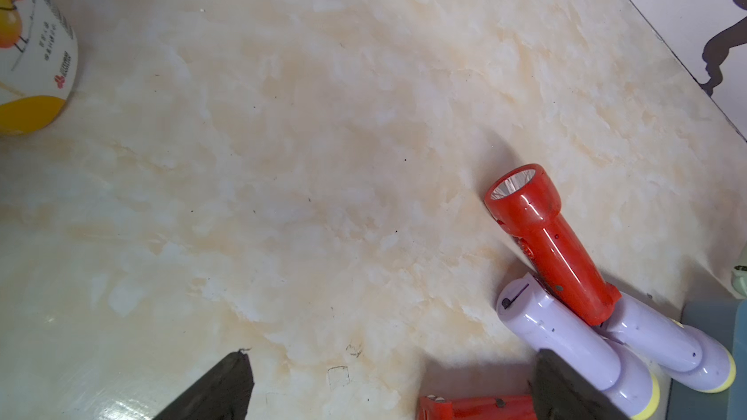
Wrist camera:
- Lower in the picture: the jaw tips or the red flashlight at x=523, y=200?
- the jaw tips
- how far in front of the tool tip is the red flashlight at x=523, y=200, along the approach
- 4.6 in
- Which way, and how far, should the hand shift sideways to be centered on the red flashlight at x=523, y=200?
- right by 3.6 in
